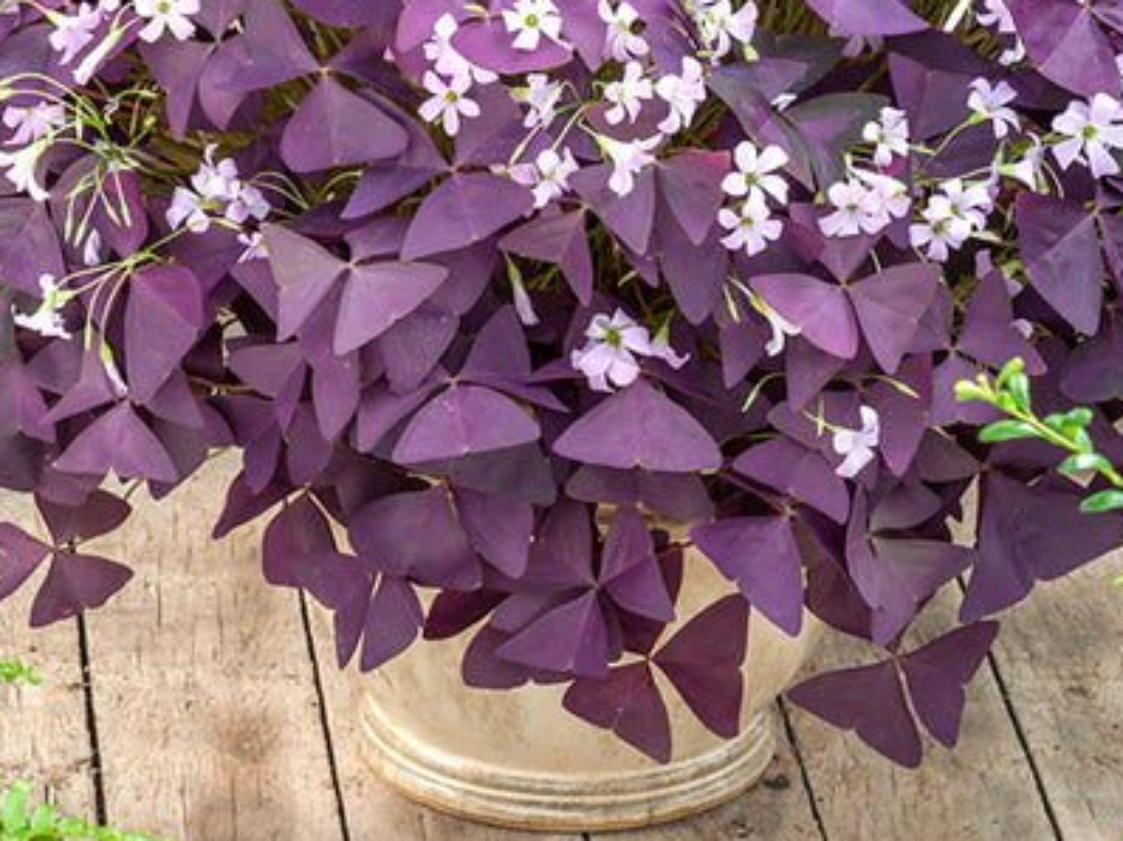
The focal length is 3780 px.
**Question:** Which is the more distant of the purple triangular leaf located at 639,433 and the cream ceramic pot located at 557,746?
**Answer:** cream ceramic pot

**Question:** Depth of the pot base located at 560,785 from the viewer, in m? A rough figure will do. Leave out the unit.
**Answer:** 1.4

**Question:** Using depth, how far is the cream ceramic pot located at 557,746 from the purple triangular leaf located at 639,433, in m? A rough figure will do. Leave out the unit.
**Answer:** 0.2

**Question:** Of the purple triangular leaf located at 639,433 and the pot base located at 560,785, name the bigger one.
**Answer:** pot base

